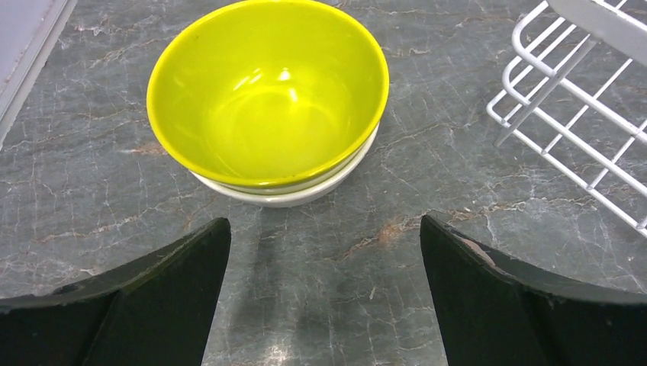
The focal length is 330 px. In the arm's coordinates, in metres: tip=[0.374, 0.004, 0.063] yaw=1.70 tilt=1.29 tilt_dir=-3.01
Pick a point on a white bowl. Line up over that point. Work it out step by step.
White bowl: pixel (288, 200)
Going straight down, the gripper lands at: (327, 249)
Offset right in the image ≈ -0.018 m
Offset up in the image ≈ 0.012 m
Image right, in the arm's axes = (cos(yaw), sin(yaw)) = (cos(1.70), sin(1.70)) = (-0.129, 0.992)
Image up, in the arm's axes = (-sin(yaw), cos(yaw)) = (-0.992, -0.129)
Move = offset right × image right + offset up × image up = -0.018 × (-0.129, 0.992) + 0.012 × (-0.992, -0.129) = (-0.010, -0.019) m
Goal = tip + move = (0.374, 0.004) + (-0.010, -0.019) = (0.364, -0.015) m
Distance to move = √((-0.010)² + (-0.019)²) = 0.021 m
Lined up before the move (within 0.02 m)? 0.021 ≥ 0.02, so no
